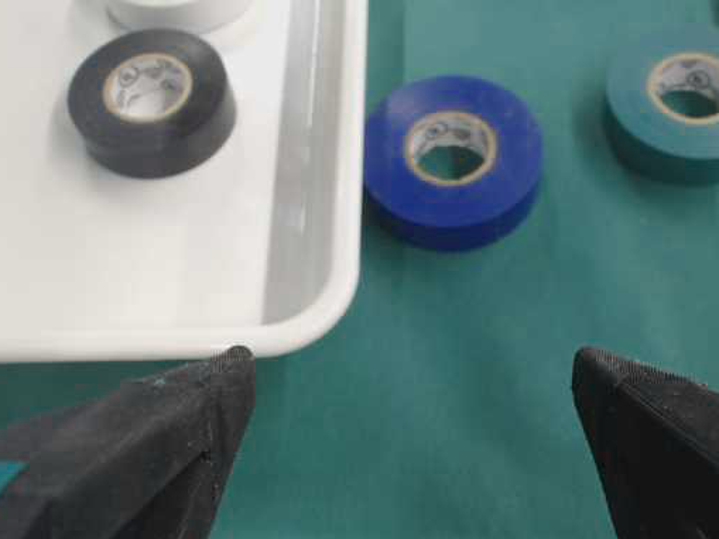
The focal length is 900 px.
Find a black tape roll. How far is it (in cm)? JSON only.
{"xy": [151, 102], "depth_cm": 39.1}
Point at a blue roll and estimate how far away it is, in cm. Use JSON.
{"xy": [434, 212], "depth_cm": 34.3}
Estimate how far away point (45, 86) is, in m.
0.404
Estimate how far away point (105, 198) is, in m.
0.374
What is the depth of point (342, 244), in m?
0.309
